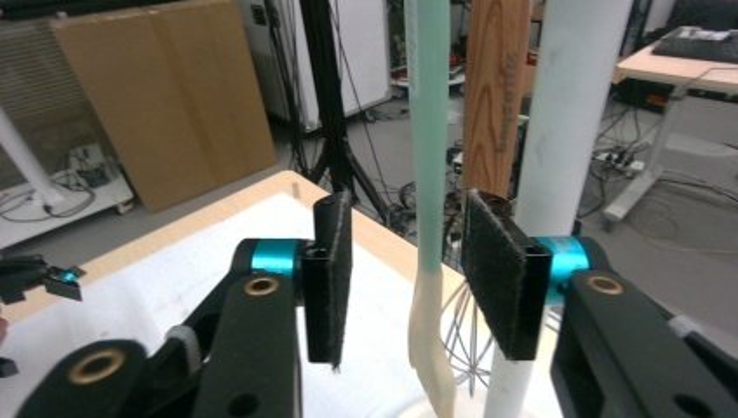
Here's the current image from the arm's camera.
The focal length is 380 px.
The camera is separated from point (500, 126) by 0.15 metres.
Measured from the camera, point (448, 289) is 0.53 metres away.
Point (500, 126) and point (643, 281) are 1.46 metres apart.
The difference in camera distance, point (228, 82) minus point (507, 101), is 1.74 metres.
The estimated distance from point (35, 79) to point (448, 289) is 2.53 metres.
